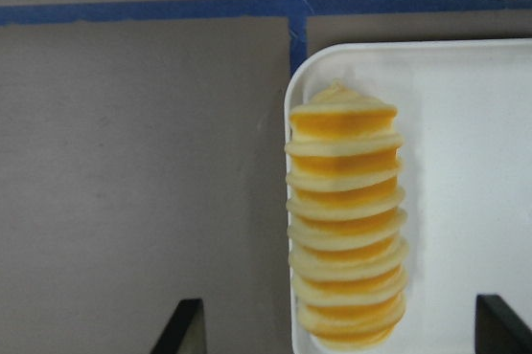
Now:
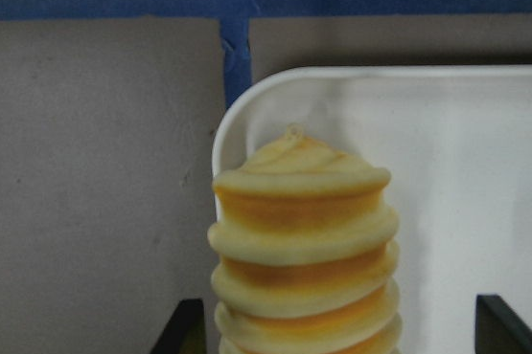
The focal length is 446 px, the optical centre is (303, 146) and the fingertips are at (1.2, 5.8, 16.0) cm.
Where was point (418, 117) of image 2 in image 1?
[412, 76]
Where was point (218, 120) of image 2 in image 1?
[286, 81]
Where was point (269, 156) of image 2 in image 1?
[323, 97]
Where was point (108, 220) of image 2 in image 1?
[209, 153]
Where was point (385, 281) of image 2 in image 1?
[396, 175]
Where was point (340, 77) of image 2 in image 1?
[365, 49]
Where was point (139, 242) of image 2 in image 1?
[228, 170]
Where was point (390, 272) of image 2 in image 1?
[399, 171]
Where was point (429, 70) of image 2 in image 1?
[419, 44]
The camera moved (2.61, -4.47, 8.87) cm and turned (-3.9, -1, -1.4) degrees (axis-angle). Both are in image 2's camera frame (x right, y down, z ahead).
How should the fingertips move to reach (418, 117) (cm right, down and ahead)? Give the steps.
Match in image 1: (412, 76)
Lens distortion: small
With the camera's turn undone = (412, 76) rotated by (3.9, 1, 1.4) degrees = (424, 47)
Parallax in y = 47 - 117 = -70 px
Pixels from centre = 47 - 146 = -99 px
Depth = (focal length · move down - pixels from centre · move ahead) / parallax = (446 · (-4.47) - (-99) · 8.87) / (-70) = (-1993.62 - (-878.13)) / (-70) = -1115.49 / (-70) = 15.9 cm
Right of the camera = (x - centre x) · depth / focal length = (418 - 303) · 15.9 / 446 = 4.1 cm
Down from the camera = (y - centre y) · depth / focal length = (117 - 146) · 15.9 / 446 = -1.0 cm
From the fingertips = (right, down, depth) - fingertips = (4.1, -1.0, 15.9) - (1.2, 5.8, 16.0) = (2.9, -6.8, -0.1) cm
Is that point where the fingertips would close? no
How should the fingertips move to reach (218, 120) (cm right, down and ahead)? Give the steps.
Match in image 1: (286, 81)
Lens distortion: small
With the camera's turn undone = (286, 81) rotated by (3.9, 1, 1.4) degrees = (296, 49)
Parallax in x = 296 - 218 = 78 px
Pixels from centre = 296 - 303 = -7 px
Depth = (focal length · move right - pixels from centre · move ahead) / parallax = (446 · 2.61 - (-7) · 8.87) / 78 = (1164.06 - (-62.09)) / 78 = 1226.15 / 78 = 15.7 cm
Right of the camera = (x - centre x) · depth / focal length = (218 - 303) · 15.7 / 446 = -3.0 cm
Down from the camera = (y - centre y) · depth / focal length = (120 - 146) · 15.7 / 446 = -0.9 cm
From the fingertips = (right, down, depth) - fingertips = (-3.0, -0.9, 15.7) - (1.2, 5.8, 16.0) = (-4.2, -6.7, -0.3) cm
Is that point where the fingertips would close? no
